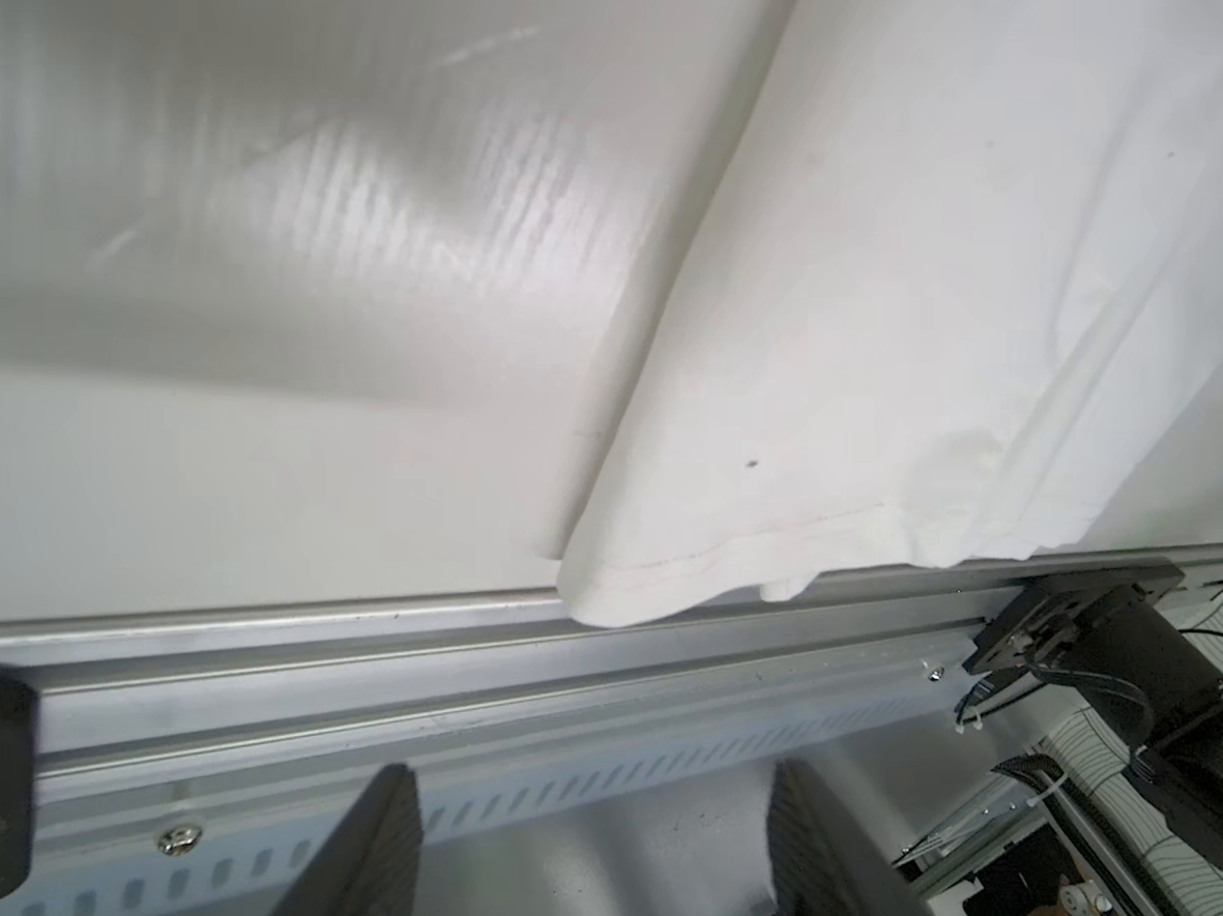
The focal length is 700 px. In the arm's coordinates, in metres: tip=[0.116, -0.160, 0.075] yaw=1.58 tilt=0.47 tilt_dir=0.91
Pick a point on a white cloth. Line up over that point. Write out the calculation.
White cloth: pixel (1143, 26)
Spot straight below the gripper: (470, 439)
Gap right in the image ~ 0.144 m
Gap up in the image ~ 0.059 m
Image right, in the arm's axes = (cos(yaw), sin(yaw)) = (cos(1.58), sin(1.58)) = (-0.009, 1.000)
Image up, in the arm's axes = (-sin(yaw), cos(yaw)) = (-1.000, -0.009)
Move = gap right * image right + gap up * image up = 0.144 * (-0.009, 1.000) + 0.059 * (-1.000, -0.009) = (-0.060, 0.143) m
Goal = tip + move = (0.116, -0.160) + (-0.060, 0.143) = (0.056, -0.017) m
Distance to move = sqrt((-0.060)**2 + 0.143**2) = 0.155 m
Already lined up (within 0.02 m)? 0.155 >= 0.02, so no
